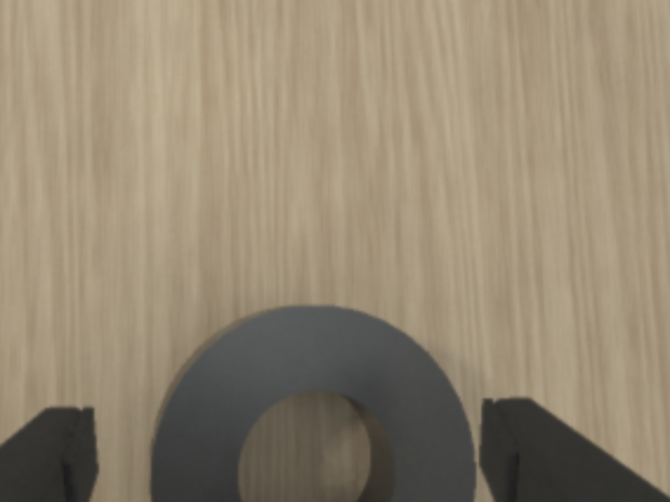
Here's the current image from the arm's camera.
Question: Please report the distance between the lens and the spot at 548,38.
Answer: about 8.3 inches

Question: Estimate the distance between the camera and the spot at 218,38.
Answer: about 7.5 inches

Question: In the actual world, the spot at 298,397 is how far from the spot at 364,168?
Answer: about 2.2 inches

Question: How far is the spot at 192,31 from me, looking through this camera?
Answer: about 7.5 inches

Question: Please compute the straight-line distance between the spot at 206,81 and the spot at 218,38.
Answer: about 0.4 inches

